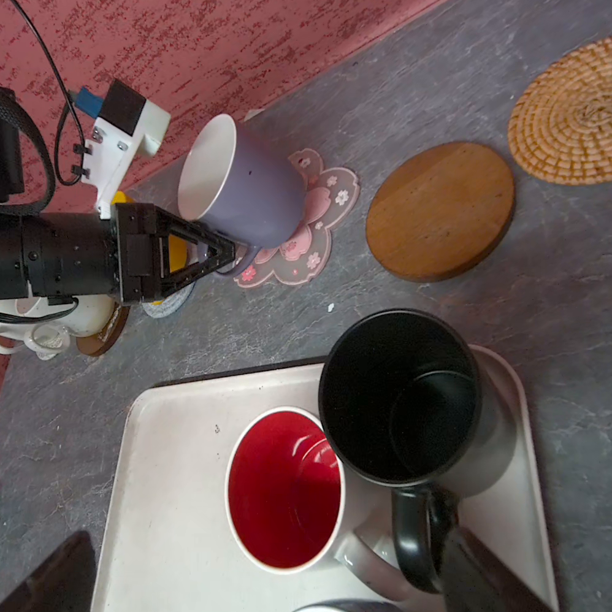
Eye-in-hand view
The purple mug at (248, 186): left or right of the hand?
left
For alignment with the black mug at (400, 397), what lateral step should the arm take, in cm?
right 9.4 cm
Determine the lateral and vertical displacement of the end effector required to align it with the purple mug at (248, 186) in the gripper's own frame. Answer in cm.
left 1.4 cm and up 3.2 cm
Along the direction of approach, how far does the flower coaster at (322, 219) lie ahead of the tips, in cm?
~33.7 cm
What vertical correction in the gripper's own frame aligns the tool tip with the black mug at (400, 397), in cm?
down 8.2 cm
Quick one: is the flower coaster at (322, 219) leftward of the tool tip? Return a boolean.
false
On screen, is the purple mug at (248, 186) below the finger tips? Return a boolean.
false
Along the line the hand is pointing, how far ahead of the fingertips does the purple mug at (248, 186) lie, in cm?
~28.0 cm
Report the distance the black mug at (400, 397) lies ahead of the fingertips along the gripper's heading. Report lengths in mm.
~173 mm
